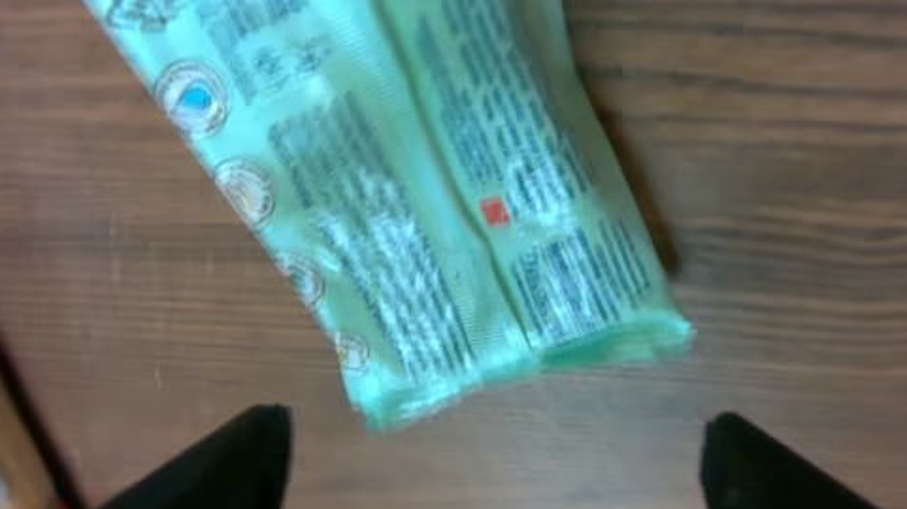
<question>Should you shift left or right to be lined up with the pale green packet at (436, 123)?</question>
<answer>left</answer>
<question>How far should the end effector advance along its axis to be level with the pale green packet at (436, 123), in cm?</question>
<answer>4cm</answer>
